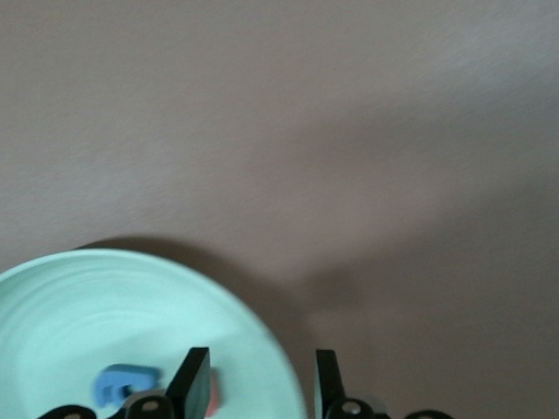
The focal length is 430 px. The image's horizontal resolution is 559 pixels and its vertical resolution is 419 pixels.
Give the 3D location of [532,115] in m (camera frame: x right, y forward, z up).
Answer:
(0.130, 0.215, 0.048)

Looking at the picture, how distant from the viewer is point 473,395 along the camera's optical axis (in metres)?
0.23

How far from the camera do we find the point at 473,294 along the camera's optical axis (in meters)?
0.23

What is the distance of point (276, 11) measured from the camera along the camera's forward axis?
214 mm

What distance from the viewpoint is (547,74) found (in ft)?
0.70

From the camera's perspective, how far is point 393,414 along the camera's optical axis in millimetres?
236

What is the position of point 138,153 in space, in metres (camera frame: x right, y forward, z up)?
(-0.074, 0.224, 0.029)

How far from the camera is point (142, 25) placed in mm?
217

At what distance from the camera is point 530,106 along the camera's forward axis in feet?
0.70

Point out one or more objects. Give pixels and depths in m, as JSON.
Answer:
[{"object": "green plate", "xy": [33, 330], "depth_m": 0.233}]

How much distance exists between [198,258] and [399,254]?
0.355 feet

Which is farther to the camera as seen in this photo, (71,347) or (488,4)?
(71,347)

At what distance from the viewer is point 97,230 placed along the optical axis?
230 millimetres

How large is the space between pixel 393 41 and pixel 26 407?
11.17 inches

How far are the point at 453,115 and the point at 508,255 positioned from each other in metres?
0.08

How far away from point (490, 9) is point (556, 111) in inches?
2.42
